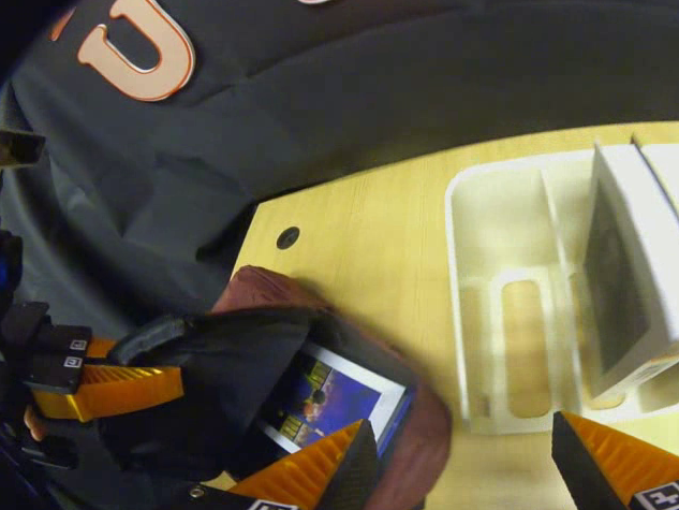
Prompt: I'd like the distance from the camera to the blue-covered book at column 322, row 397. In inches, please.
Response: 15.1 inches.

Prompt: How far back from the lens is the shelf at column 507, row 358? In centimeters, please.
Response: 32.9 centimeters.

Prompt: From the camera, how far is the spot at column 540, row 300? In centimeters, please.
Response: 33.6 centimeters.

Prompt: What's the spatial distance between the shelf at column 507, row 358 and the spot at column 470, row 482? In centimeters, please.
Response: 17.1 centimeters.

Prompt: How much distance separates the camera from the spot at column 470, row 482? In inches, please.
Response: 11.1 inches.

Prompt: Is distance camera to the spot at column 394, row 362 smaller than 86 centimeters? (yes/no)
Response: Yes.

